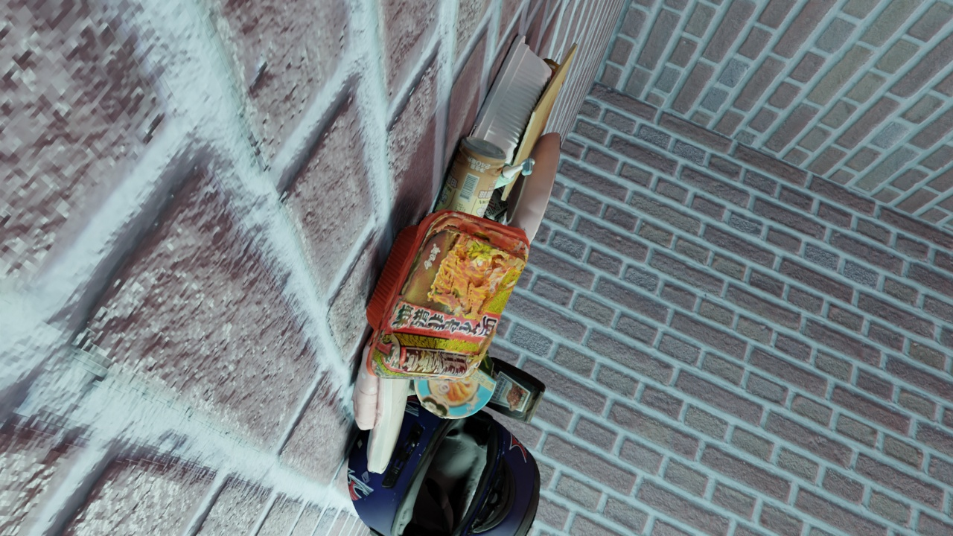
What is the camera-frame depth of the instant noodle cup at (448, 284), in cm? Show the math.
Edge pixels: (476, 216), (407, 379)
Real size parallel to the image plane ≈ 18.8 cm
Size in the image = sqrt((476 - 407)^2 + (379 - 216)^2) = 177 px
Focal length ≈ 680 px
Depth = focal length * real size / size in the image = 680 * 18.8 / 177 = 72.2 cm
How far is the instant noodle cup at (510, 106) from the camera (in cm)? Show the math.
Edge pixels: (524, 36), (477, 138)
Real size parallel to the image plane ≈ 14.9 cm
Size in the image = sqrt((524 - 477)^2 + (138 - 36)^2) = 112 px
Depth = focal length * real size / size in the image = 680 * 14.9 / 112 = 90.5 cm
